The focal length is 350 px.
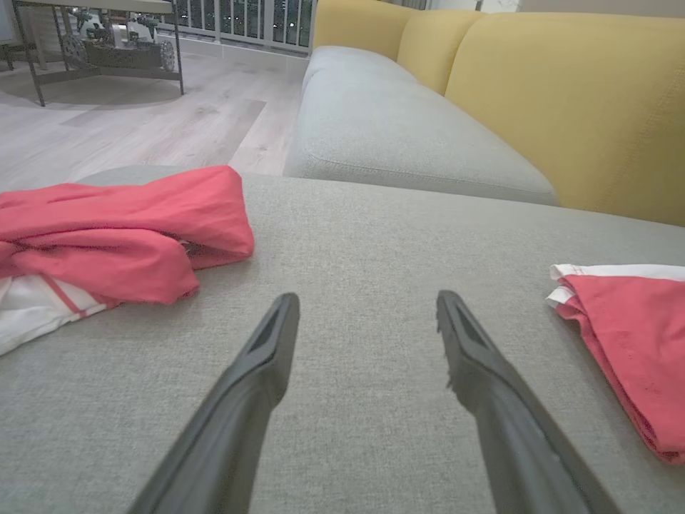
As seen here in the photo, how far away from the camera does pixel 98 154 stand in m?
1.241

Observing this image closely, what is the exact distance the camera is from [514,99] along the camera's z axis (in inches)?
36.77

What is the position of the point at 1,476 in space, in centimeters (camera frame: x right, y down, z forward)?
(-15.0, 9.7, 15.4)

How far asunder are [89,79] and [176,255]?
2.366 meters

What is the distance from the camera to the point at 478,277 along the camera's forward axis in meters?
0.299

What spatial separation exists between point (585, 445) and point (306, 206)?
298mm

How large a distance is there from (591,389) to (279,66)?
132.11 inches

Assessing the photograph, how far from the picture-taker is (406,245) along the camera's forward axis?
326 millimetres

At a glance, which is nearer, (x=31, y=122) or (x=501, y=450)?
(x=501, y=450)

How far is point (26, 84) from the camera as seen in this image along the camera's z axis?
5.656 ft

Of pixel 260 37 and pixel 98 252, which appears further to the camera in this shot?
pixel 260 37

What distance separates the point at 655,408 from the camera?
189mm

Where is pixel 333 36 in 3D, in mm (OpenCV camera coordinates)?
(-63, -1475, 2298)

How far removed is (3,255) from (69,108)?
179.7cm

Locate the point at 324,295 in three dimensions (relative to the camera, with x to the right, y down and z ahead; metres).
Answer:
(-0.014, 0.028, 0.260)

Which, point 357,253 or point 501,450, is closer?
point 501,450

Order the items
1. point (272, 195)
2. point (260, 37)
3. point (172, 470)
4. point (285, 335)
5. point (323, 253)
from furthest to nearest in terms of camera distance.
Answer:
point (260, 37)
point (272, 195)
point (323, 253)
point (285, 335)
point (172, 470)

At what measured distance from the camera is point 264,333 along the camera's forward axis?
3.54 inches

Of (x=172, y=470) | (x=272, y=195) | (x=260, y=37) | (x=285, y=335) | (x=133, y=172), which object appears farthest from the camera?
(x=260, y=37)

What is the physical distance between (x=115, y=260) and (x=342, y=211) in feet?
0.697

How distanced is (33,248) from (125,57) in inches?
99.56

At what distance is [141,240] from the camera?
0.699 ft

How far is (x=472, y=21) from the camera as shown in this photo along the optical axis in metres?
1.343
